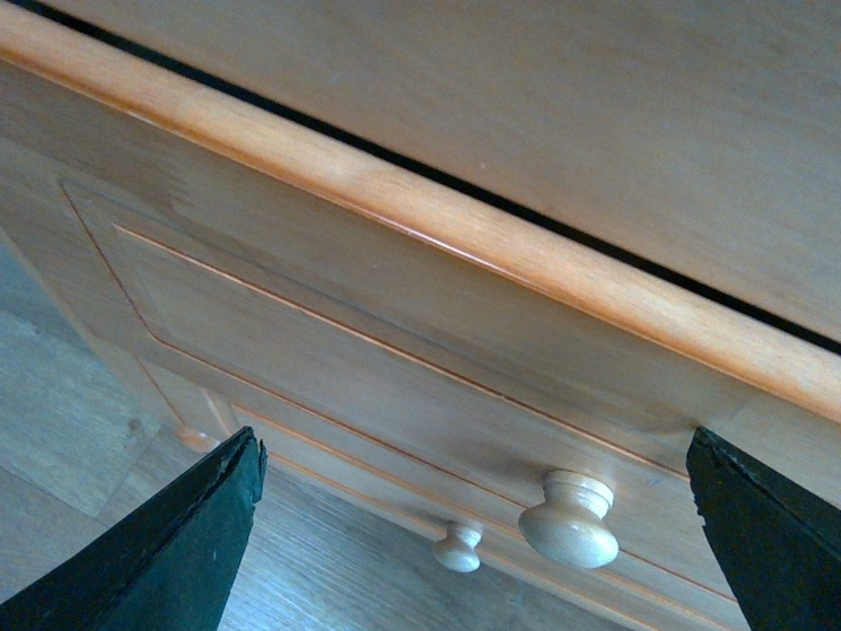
Wrist-cam up/down from the tool axis toward the round knob at (568, 519) = down
